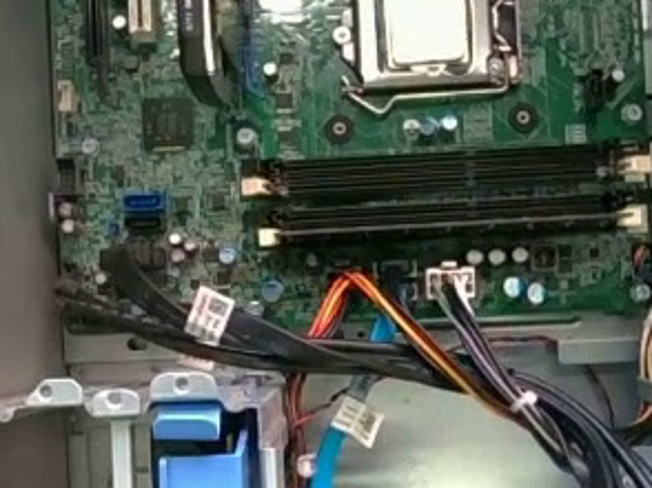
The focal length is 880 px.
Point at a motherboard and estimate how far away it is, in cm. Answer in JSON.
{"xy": [347, 3], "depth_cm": 36.3}
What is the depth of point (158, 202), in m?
0.36
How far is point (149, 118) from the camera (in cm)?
36.8
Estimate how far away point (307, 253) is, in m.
0.36
